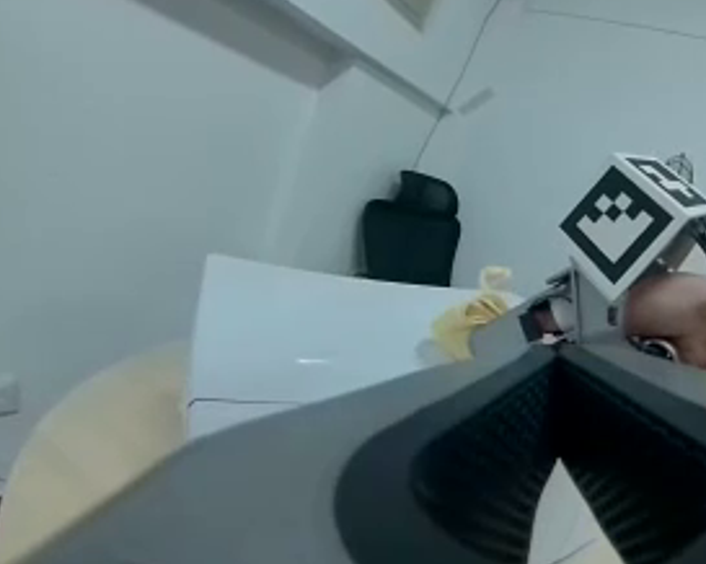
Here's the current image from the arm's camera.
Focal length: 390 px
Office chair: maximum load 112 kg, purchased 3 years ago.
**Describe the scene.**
A gripper with dark ribbed fingers is in the foreground, in front of a white table with a crumpled yellow item on it. A black office chair stands behind the table against pale walls. On the right are part of a hand and a cube with black and white markers.

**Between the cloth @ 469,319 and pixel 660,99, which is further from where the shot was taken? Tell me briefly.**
Pixel 660,99, it's more distant.

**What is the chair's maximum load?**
The chair's maximum load is 112 kg.

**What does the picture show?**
A gripper's view of a white table with a yellow item on it, a black chair behind, and a marker cube near a hand on the right.

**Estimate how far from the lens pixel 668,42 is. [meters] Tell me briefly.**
It's about 1.06m away.

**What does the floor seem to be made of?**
Light wood or wood-look flooring

